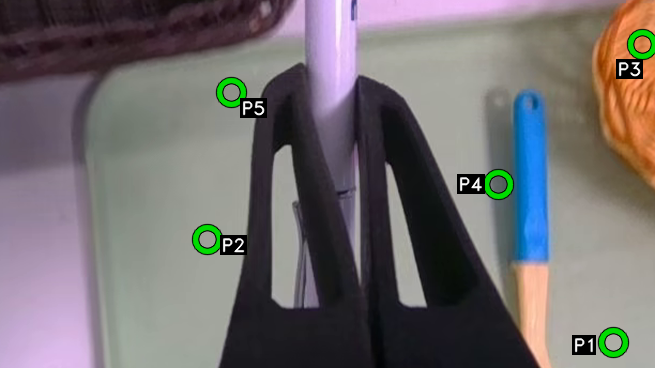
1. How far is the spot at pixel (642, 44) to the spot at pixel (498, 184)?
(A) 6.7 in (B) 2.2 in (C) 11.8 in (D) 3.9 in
(D) 3.9 in
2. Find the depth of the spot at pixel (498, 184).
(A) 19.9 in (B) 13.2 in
(B) 13.2 in
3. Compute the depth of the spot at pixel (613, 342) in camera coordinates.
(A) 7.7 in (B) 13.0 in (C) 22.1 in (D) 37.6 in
(B) 13.0 in
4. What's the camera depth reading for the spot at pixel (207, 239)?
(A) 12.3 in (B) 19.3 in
(A) 12.3 in
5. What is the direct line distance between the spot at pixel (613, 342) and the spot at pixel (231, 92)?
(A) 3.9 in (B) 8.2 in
(B) 8.2 in
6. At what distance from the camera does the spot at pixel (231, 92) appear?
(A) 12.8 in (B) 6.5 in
(A) 12.8 in
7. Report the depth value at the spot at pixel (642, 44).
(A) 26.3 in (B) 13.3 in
(B) 13.3 in
